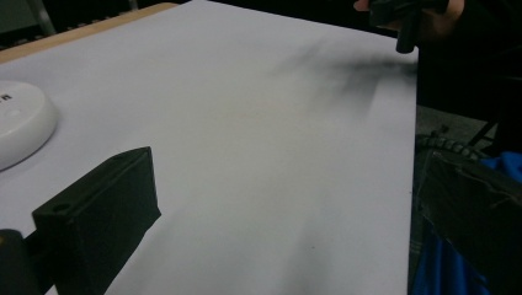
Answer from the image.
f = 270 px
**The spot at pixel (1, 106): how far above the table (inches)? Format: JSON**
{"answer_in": 1.2}

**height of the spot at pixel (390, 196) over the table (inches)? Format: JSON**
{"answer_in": 0.0}

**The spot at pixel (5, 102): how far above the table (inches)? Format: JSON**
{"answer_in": 1.2}

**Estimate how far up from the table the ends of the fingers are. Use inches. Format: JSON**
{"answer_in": 3.6}

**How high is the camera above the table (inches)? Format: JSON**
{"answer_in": 6.8}

